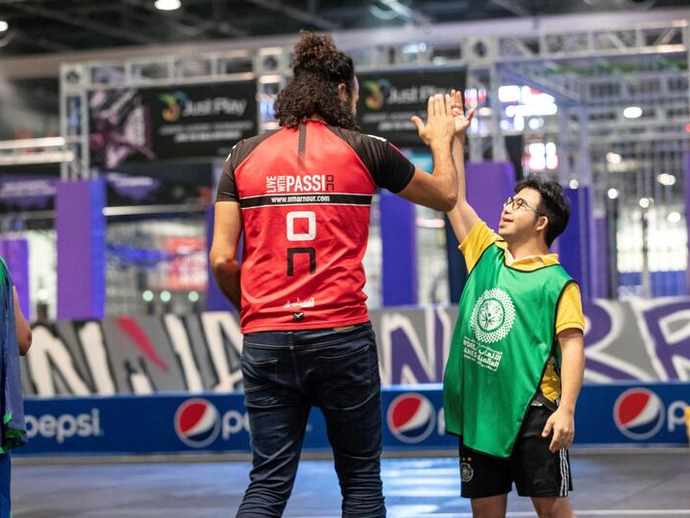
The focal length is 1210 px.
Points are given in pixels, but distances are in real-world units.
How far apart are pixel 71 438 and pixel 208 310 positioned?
4149mm

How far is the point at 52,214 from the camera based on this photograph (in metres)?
24.6

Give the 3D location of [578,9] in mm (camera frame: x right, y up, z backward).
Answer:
(4542, 4843, -23442)

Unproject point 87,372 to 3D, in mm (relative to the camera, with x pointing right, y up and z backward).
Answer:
(-2701, -1193, -12748)

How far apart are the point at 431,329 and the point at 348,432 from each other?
893 cm

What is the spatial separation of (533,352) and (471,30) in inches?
788

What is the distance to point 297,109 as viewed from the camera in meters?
3.57

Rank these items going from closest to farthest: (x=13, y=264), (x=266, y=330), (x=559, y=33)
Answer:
1. (x=266, y=330)
2. (x=559, y=33)
3. (x=13, y=264)

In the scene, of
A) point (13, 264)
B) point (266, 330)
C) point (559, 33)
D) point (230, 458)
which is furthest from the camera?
point (13, 264)

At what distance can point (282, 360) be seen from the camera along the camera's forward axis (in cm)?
344

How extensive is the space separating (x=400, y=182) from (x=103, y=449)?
27.8 ft

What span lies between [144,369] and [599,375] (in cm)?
468

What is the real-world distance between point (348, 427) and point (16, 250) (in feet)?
56.1

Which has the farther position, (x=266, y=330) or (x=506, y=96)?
(x=506, y=96)

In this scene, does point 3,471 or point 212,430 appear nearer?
point 3,471

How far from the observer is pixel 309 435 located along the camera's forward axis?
431 inches

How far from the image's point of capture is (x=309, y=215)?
3461mm

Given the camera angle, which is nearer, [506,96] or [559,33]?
[559,33]

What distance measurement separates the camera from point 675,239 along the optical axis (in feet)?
73.9

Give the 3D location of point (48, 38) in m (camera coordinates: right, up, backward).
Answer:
(-6.36, 4.72, -26.01)

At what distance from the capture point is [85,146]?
16.8m

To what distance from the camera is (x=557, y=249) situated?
1469cm

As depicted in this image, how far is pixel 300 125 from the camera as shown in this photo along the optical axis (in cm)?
357
